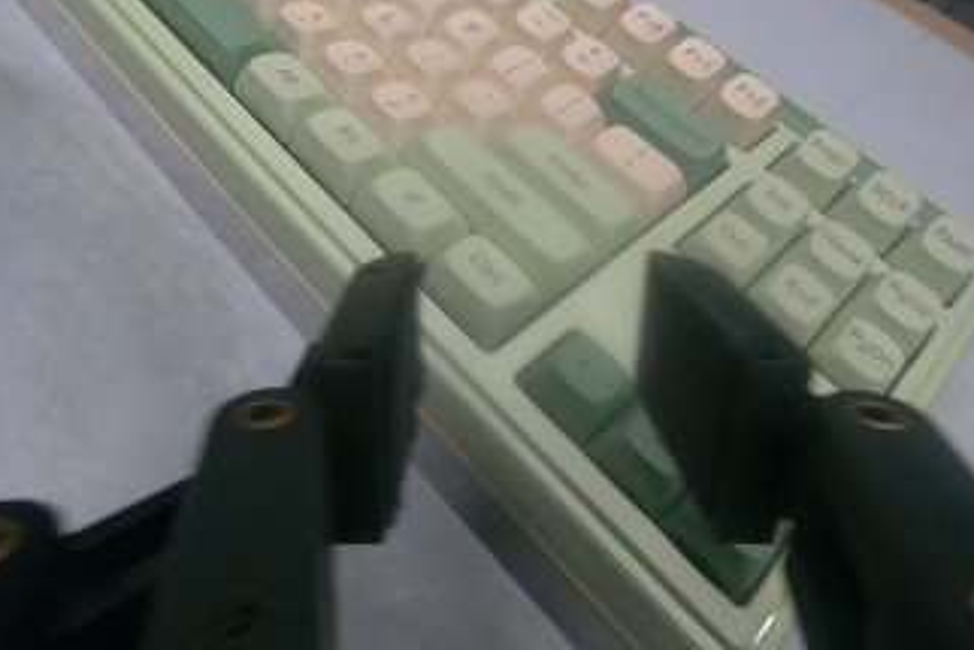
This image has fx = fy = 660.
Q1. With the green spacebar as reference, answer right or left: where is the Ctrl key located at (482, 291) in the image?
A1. Right.

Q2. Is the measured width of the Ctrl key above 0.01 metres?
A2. Yes.

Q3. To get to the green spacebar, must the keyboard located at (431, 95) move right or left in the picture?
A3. Left.

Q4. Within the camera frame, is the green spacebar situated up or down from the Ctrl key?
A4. Up.

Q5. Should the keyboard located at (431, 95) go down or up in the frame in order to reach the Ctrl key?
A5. Down.

